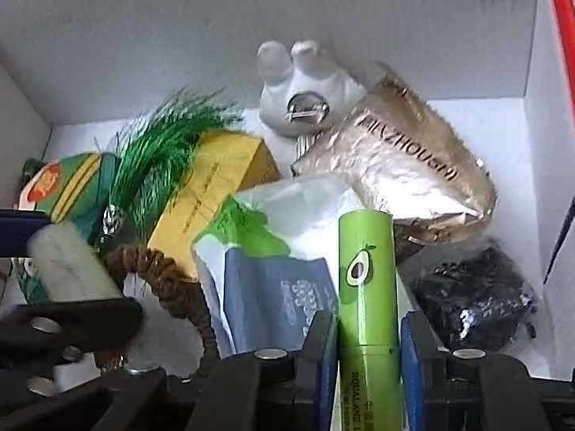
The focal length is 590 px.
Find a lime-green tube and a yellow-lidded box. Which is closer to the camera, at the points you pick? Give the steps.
Lime-green tube: at (366, 248), depth ~ 15.2 cm
Yellow-lidded box: at (231, 162), depth ~ 24.9 cm
Compare the depths: 15.2 < 24.9
Answer: lime-green tube
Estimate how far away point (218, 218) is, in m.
0.20
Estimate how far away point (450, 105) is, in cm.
28.8
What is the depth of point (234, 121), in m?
0.30
